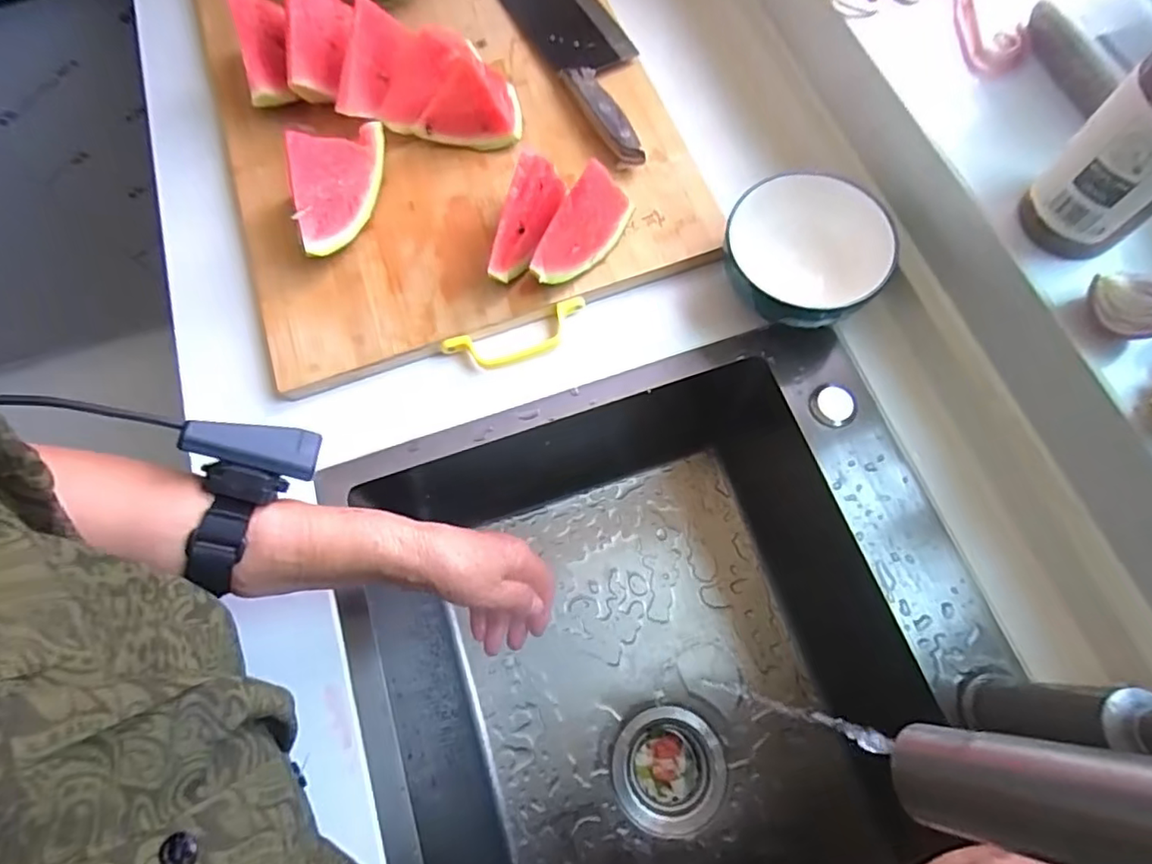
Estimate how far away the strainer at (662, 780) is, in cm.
57.7
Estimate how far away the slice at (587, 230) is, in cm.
47.2
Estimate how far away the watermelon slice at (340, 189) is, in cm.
50.0
